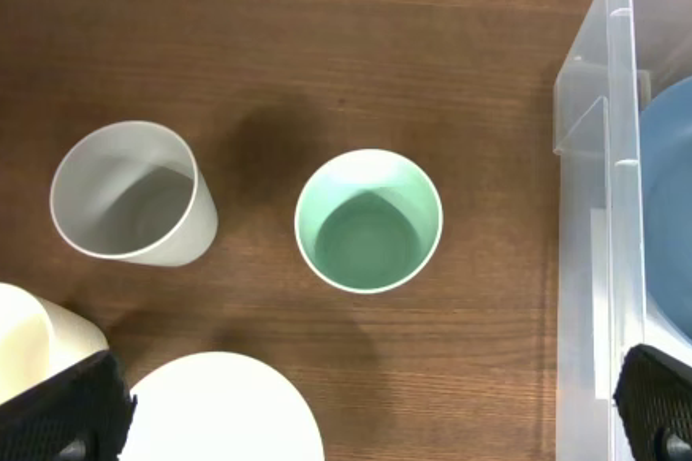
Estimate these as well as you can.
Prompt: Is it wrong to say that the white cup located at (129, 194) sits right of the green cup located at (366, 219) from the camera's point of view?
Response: yes

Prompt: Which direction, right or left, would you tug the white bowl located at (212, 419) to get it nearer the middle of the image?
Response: right

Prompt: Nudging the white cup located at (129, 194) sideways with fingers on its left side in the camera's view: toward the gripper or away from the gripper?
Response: toward the gripper

